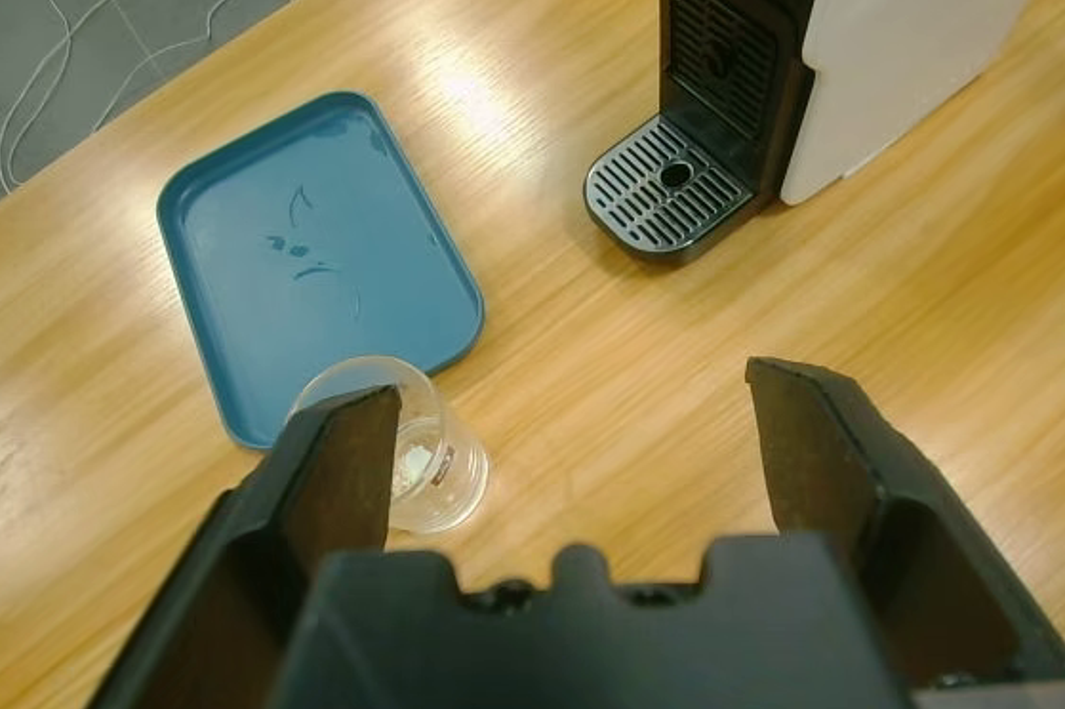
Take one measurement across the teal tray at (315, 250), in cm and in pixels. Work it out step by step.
True span ≈ 17.2 cm
Edges: (188, 321), (432, 208)
Apparent span = √((432 - 188)² + (321 - 208)²) = 269 px
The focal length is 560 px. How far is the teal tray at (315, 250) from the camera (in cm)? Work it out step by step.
Distance from the camera = focal length · true span / apparent span = 560 · 17.2 / 269 = 35.8 cm
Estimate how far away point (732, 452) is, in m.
0.302
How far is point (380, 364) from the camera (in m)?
0.258
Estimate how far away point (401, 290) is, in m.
0.358
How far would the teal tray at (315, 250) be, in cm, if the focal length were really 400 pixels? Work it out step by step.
Distance from the camera = focal length · true span / apparent span = 400 · 17.2 / 269 = 25.6 cm
